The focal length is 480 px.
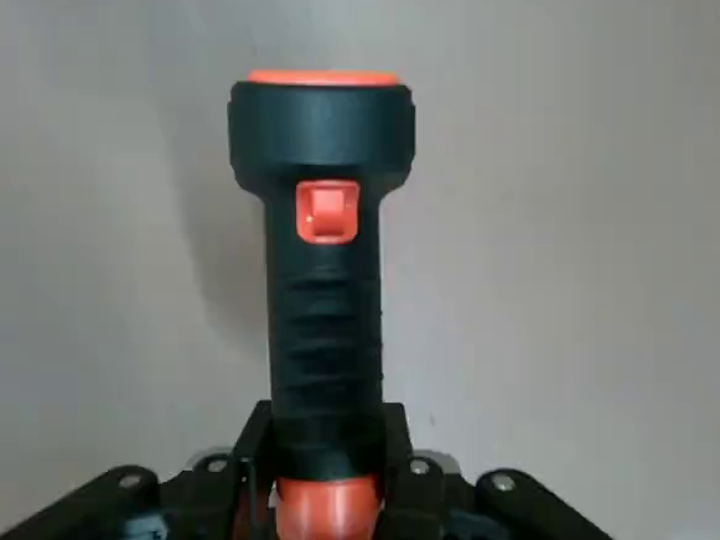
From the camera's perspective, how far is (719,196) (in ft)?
0.998

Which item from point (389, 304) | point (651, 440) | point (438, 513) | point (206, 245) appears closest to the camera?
point (438, 513)

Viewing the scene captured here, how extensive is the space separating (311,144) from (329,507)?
0.095 m

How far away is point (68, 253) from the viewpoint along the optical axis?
0.841 ft

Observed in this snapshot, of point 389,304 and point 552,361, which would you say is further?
point 552,361

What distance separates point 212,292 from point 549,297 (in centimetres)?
20.9

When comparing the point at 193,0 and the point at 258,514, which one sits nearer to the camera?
the point at 258,514

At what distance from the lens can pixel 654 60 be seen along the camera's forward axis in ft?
0.889

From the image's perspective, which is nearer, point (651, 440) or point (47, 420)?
point (47, 420)

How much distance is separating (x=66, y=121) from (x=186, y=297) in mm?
108

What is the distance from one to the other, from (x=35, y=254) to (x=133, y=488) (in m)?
0.207

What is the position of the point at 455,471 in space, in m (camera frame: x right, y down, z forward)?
(0.023, 0.048, 0.114)

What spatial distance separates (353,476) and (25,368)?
0.779ft

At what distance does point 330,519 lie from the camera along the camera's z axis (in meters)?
0.130

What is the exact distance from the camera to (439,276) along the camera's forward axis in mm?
292

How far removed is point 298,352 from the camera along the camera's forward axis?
0.127 m

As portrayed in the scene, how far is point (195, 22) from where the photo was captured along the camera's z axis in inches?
9.12

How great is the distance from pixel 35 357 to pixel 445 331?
242mm

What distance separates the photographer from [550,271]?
30.3 cm

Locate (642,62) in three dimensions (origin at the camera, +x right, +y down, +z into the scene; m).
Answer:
(0.160, -0.117, 0.270)

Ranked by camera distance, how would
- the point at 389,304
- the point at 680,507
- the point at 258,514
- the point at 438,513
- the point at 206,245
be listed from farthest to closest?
the point at 680,507 > the point at 389,304 > the point at 206,245 > the point at 258,514 > the point at 438,513

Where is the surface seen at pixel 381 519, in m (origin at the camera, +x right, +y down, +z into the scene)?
(0.004, 0.045, 0.087)

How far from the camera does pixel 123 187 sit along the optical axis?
0.250 metres
